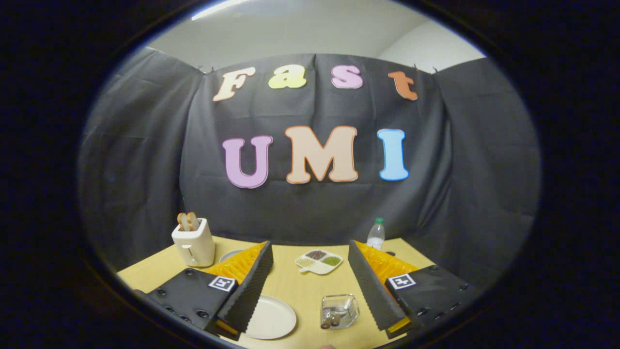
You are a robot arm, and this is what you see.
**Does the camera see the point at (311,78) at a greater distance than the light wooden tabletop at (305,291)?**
Yes

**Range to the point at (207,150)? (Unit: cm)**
75.5 centimeters

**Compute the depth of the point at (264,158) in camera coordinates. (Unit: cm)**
75.6 centimeters

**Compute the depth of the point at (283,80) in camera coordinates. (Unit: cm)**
74.3 centimeters

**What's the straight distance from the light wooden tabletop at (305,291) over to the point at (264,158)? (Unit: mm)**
679 millimeters

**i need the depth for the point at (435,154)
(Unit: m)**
0.684 meters

